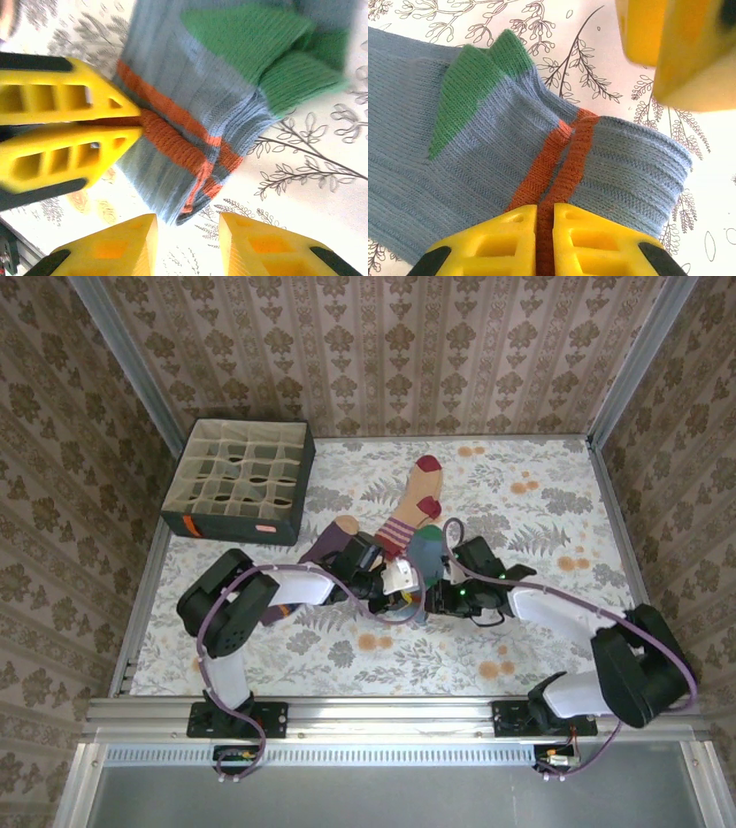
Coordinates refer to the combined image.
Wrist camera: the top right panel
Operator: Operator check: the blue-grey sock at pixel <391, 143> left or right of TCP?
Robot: Left, I think.
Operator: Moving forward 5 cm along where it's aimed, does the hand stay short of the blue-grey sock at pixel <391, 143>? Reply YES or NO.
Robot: NO.
